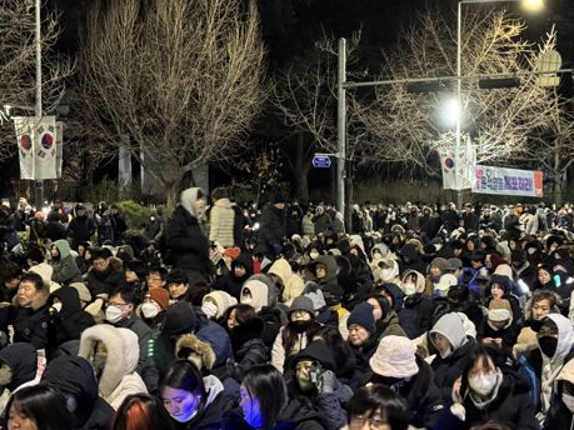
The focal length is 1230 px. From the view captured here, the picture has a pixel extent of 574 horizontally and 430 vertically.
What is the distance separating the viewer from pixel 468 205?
46.5 metres

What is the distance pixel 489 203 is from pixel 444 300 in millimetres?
49374

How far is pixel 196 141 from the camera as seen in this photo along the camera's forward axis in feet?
134

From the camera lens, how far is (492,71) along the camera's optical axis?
44.2 meters

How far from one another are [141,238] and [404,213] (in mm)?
16481

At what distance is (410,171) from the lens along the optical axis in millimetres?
57357

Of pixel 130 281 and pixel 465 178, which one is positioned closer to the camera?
pixel 130 281

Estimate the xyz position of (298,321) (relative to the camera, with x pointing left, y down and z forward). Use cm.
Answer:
(-9, 90, 1035)

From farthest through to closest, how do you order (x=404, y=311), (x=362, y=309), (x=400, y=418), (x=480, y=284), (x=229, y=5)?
(x=229, y=5)
(x=480, y=284)
(x=404, y=311)
(x=362, y=309)
(x=400, y=418)

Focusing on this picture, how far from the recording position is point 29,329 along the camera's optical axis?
477 inches

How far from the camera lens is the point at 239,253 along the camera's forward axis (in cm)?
1726

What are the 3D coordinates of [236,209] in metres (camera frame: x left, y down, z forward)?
(0.89, -0.10, 21.93)

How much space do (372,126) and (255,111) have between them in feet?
23.9

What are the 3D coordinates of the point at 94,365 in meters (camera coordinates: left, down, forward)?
(1.27, 1.00, 8.15)

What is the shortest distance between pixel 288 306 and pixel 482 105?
31.4m

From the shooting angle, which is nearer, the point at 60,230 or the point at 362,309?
the point at 362,309

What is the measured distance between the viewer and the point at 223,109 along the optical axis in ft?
132

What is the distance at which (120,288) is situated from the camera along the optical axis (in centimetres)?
1345

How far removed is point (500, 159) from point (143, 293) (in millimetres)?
38042

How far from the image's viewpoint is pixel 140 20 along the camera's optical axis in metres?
44.5

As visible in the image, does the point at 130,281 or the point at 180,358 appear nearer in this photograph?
the point at 180,358

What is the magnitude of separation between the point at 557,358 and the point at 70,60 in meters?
38.0

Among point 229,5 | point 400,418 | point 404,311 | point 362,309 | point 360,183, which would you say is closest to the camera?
point 400,418
